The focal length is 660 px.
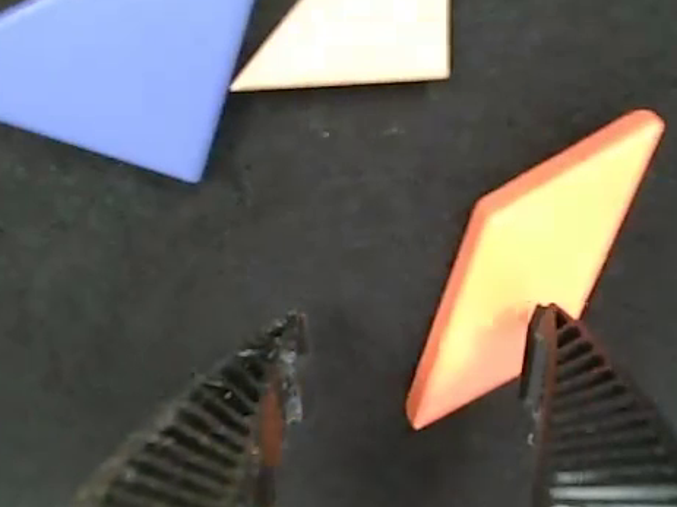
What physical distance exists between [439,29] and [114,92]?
54 millimetres

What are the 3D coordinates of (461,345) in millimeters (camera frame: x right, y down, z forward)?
(25, 19, 134)

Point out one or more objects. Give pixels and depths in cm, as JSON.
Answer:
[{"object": "orange parallelogram", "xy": [537, 257], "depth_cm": 12.8}, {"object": "dark blue triangle", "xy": [114, 37], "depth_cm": 10.4}, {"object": "tan triangle", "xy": [364, 15], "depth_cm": 10.8}]

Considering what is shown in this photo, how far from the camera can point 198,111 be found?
11.0cm

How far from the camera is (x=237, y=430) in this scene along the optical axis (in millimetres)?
99

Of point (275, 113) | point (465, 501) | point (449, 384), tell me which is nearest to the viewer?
point (275, 113)

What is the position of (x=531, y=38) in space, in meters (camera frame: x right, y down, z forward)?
(0.035, -0.039, 0.118)

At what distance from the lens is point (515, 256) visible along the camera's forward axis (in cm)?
12.7

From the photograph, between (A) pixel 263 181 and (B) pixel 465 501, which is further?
(B) pixel 465 501

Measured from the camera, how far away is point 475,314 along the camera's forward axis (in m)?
0.132

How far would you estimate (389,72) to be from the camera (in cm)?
11.1

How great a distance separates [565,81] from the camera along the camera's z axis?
122 millimetres

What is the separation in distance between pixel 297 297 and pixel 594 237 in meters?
0.060

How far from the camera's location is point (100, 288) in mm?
127

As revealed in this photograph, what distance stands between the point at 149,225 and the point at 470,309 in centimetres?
6.3

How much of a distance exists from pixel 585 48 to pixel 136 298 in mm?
96

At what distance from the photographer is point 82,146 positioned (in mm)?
116

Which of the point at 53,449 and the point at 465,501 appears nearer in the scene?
the point at 53,449
